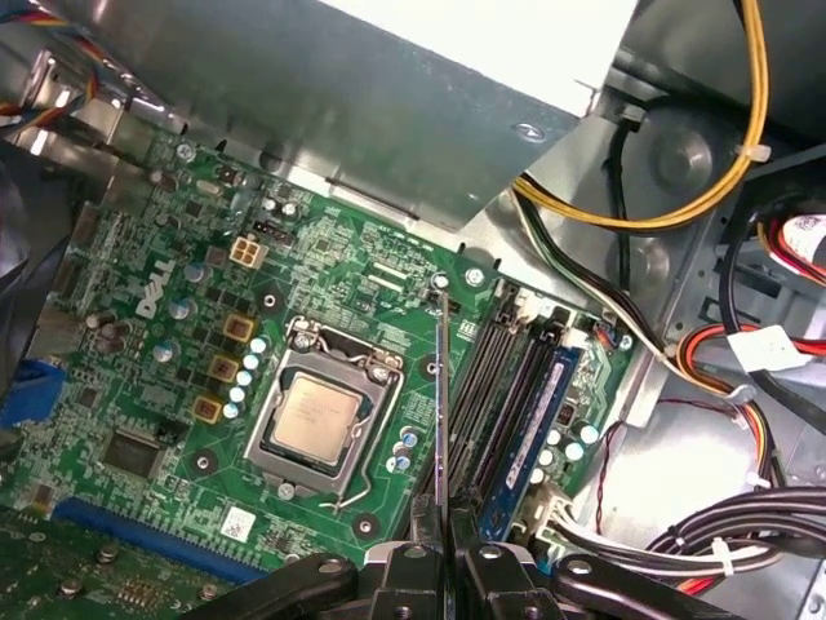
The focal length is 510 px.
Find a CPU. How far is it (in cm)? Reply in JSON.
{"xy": [315, 420], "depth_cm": 21.4}
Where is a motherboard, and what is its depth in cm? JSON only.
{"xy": [155, 299], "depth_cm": 21.6}
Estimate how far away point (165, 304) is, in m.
0.216
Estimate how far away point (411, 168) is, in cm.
15.1
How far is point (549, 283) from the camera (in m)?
0.233
